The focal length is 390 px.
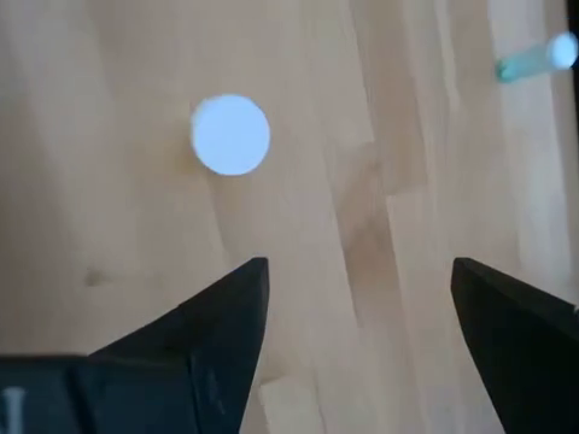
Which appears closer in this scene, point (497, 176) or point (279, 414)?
point (279, 414)

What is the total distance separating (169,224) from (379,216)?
168mm

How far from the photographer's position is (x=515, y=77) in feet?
1.107

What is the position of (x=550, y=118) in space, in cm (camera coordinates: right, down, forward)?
(26.9, -10.1, 37.8)

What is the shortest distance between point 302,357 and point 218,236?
12.1 centimetres

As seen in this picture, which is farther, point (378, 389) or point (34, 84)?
point (378, 389)

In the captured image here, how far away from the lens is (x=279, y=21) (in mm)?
292

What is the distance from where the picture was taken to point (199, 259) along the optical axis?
290 millimetres

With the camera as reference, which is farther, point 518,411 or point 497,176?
point 497,176

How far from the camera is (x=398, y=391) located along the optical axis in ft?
1.156

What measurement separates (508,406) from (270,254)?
0.235 m

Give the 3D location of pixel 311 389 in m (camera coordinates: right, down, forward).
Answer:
(0.019, 0.145, 0.326)

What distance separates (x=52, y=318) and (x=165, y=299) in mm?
70

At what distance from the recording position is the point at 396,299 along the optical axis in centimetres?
34.3

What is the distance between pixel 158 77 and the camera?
27.2cm

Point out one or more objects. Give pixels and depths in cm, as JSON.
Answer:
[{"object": "cap", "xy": [230, 133], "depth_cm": 21.8}]

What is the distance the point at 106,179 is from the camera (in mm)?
268

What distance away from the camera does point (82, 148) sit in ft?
0.863
